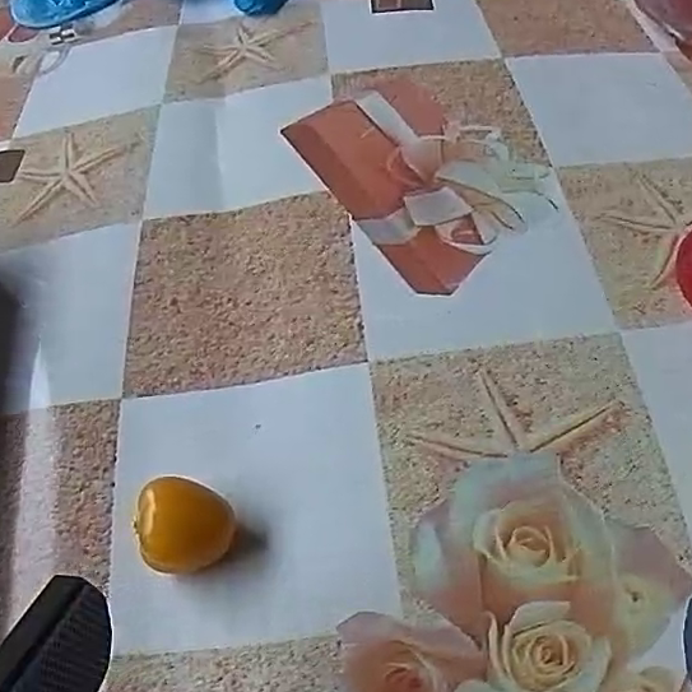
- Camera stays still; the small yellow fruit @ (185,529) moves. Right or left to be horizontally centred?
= right
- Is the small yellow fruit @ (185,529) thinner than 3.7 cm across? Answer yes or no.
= Yes.
